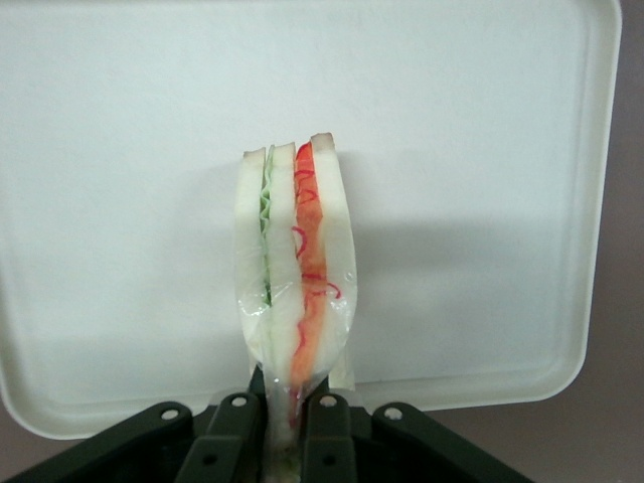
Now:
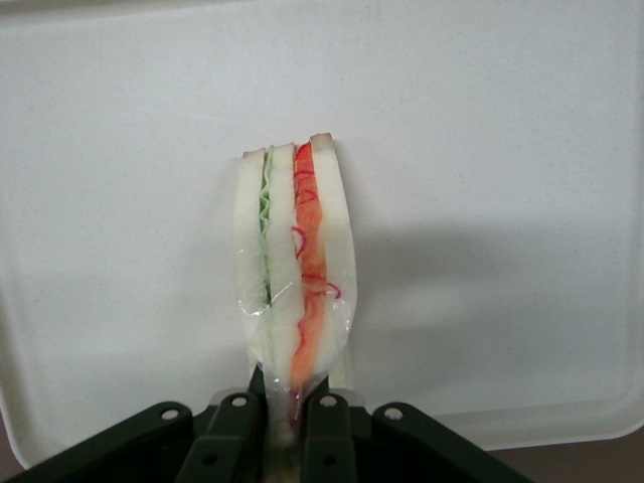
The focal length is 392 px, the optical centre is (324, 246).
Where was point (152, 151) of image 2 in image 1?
[148, 133]
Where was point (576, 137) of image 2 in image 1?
[523, 143]
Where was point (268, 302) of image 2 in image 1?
moved
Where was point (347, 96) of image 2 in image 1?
[329, 94]
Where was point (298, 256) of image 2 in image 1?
moved
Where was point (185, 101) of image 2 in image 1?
[181, 88]
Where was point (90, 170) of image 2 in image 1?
[87, 147]
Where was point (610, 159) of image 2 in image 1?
[550, 164]
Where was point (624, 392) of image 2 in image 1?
[551, 363]
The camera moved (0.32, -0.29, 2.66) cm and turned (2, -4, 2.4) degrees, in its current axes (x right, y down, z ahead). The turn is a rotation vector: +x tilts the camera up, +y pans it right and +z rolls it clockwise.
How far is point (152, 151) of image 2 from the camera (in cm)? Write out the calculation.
Same point in image 1: (148, 133)
Lens distortion: small
Without the rotation = (148, 133) rotated by (-2, 4, -2.4) degrees = (177, 157)
Shift in x = 177 - 152 = 25 px
Pixels from centre = 177 - 324 = -147 px
Depth = (focal length * move right - pixels from centre * move ahead) / shift = (392 * 0.32 - (-147) * 2.66) / 25 = (125.44 - (-391.02)) / 25 = 516.46 / 25 = 20.7 cm
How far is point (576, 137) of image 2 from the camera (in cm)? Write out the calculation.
Same point in image 1: (523, 143)
Lens distortion: small
Without the rotation = (523, 143) rotated by (-2, 4, -2.4) degrees = (552, 145)
Shift in x = 552 - 576 = -24 px
Pixels from centre = 552 - 324 = 228 px
Depth = (focal length * move right - pixels from centre * move ahead) / shift = (392 * 0.32 - 228 * 2.66) / (-24) = (125.44 - 606.48) / (-24) = -481.04 / (-24) = 20.0 cm
